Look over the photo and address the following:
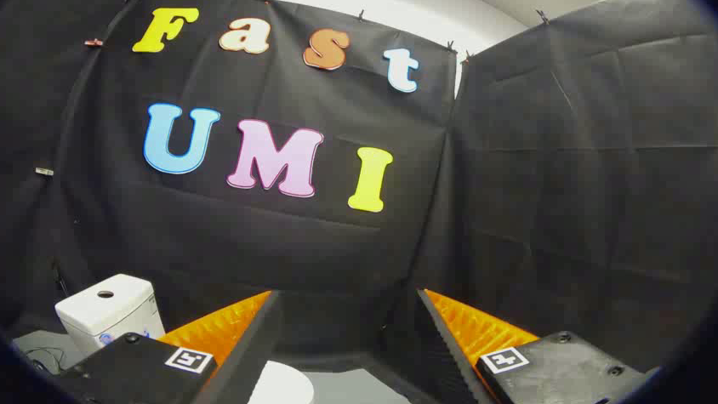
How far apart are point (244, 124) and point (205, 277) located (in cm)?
74.4

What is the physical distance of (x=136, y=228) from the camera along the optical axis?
0.874 m

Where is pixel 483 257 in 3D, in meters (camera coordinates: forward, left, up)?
(0.933, -0.453, -0.239)

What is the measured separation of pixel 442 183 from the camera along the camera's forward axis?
1.231m

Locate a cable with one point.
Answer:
[60,354]

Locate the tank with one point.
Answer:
(108, 312)

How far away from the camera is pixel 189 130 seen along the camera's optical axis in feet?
3.125

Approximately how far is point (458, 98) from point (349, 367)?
1.700 m

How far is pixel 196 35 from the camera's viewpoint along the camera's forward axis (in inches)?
36.31

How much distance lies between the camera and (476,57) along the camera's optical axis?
1.126m

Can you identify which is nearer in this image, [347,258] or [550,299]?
[550,299]

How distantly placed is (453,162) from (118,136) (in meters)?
1.524

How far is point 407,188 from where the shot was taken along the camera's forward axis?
124.3 centimetres

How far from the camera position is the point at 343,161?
1156 millimetres

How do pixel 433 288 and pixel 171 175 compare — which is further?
pixel 433 288

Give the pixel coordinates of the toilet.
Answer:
(278, 393)

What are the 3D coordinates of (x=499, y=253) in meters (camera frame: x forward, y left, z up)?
(0.868, -0.486, -0.215)

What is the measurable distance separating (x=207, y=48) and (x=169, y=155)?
59.2cm

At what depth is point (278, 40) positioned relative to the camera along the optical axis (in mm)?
1047
